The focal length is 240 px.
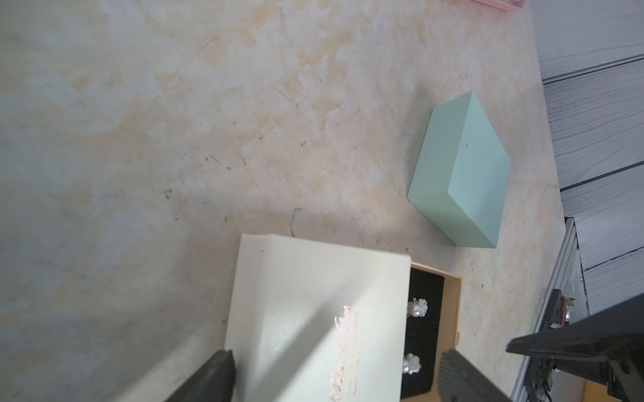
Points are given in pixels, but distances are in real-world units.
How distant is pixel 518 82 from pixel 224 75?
17.60 inches

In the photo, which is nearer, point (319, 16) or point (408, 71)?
point (319, 16)

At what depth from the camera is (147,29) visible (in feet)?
0.359

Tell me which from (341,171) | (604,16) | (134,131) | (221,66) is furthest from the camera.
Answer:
(604,16)

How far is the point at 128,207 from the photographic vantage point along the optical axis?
0.324 feet

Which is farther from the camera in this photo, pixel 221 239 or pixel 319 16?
pixel 319 16

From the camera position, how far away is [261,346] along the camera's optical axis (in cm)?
8.2

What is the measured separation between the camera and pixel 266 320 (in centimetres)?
8.4

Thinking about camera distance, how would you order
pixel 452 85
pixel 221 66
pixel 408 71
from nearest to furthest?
pixel 221 66
pixel 408 71
pixel 452 85

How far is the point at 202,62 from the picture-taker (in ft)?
0.395

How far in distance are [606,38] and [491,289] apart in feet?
1.532

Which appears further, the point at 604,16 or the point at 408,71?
the point at 604,16

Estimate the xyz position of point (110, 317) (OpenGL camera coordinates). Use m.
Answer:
(-0.080, -0.042, -0.091)

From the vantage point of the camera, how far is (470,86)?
282mm

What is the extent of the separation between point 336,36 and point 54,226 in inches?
6.79

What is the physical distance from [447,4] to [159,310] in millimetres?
343

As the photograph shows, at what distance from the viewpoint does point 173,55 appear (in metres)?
0.114

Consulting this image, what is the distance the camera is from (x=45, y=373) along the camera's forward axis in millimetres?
81

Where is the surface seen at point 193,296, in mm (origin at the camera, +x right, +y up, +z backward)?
(-57, -40, -107)

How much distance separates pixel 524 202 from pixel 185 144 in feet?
1.513

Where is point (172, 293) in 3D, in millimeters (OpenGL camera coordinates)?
(-63, -37, -103)

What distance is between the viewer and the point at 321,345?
0.095 metres

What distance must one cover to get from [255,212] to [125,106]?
0.214 ft
